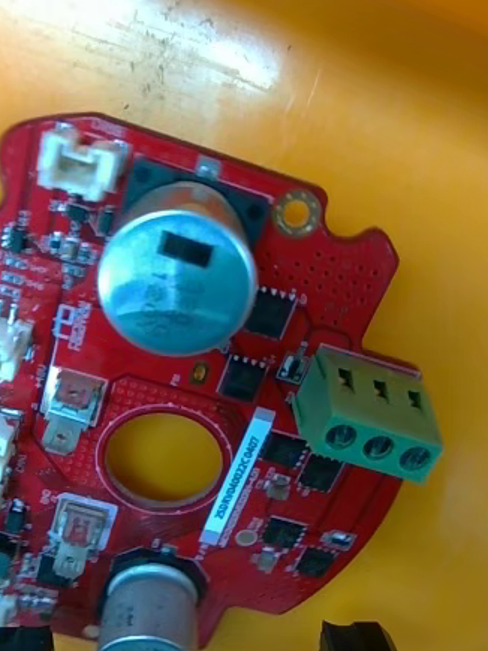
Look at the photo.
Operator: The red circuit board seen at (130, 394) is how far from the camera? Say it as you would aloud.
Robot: nine centimetres
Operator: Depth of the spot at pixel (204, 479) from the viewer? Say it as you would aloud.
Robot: ten centimetres
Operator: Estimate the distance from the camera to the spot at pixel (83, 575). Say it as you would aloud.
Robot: ten centimetres
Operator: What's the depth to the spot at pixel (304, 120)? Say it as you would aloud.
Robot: eight centimetres
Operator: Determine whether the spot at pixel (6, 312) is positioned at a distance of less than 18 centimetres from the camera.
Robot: yes
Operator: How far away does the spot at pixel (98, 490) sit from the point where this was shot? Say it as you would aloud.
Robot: nine centimetres
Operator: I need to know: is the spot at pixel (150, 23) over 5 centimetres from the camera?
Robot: yes
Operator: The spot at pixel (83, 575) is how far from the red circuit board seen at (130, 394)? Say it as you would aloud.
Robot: four centimetres
